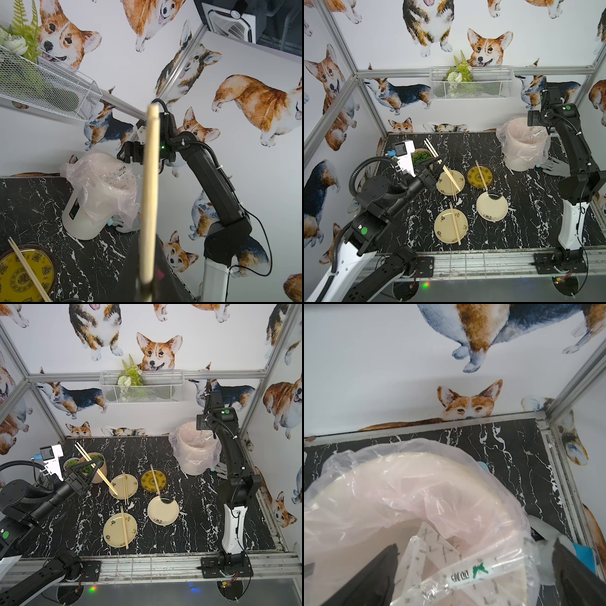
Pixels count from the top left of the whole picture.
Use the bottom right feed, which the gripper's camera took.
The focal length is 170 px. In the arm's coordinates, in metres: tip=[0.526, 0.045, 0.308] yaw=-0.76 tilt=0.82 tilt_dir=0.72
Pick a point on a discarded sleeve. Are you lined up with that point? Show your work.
Discarded sleeve: at (469, 576)
Spot straight below the gripper: (470, 542)
Error right in the picture: about -0.001 m
Error up in the picture: about -0.024 m
Picture right, in the arm's axes = (cos(yaw), sin(yaw)) = (cos(-0.76), sin(-0.76)) = (0.725, -0.689)
Picture up, in the arm's axes = (-sin(yaw), cos(yaw)) = (0.689, 0.725)
Move = error right * picture right + error up * picture up = -0.001 * (0.725, -0.689) + (-0.024) * (0.689, 0.725) = (-0.017, -0.017) m
Target = tip + move = (0.526, 0.045) + (-0.017, -0.017) = (0.509, 0.028) m
Length of the move = sqrt((-0.017)^2 + (-0.017)^2) = 0.024 m
Lined up (within 0.02 m)? 0.024 >= 0.02, so no
